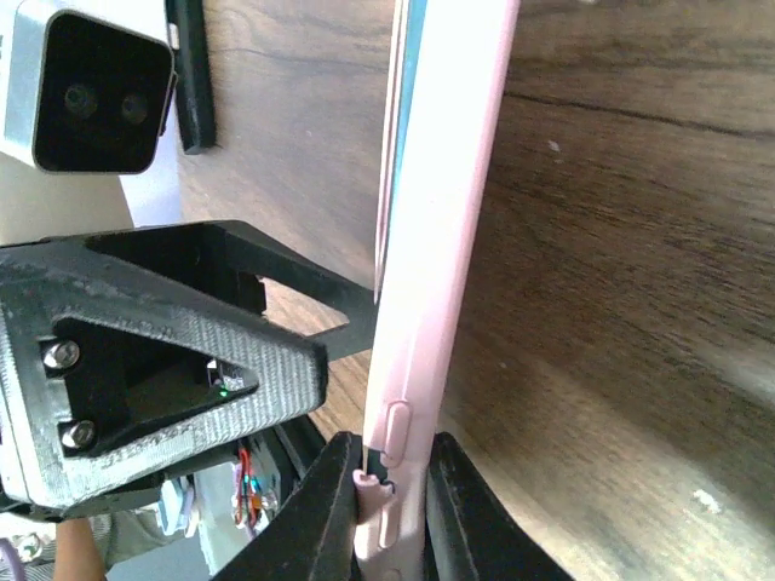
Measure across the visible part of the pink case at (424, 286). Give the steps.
Real size ≈ 1.2 cm
Edges: (384, 280), (462, 293)
Apparent size = √((462 - 384)² + (293 - 280)²) = 79 px
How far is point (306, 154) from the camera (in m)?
0.221
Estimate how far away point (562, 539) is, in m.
0.120
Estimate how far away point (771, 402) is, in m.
0.078
